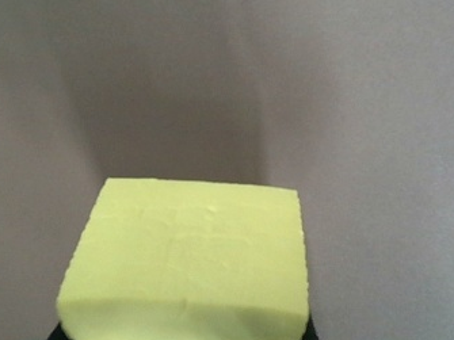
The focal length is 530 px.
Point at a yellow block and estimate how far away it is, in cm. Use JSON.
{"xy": [183, 298], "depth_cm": 12.4}
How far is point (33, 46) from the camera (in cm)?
22.6
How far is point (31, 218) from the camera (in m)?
0.247
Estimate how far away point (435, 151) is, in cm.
19.4
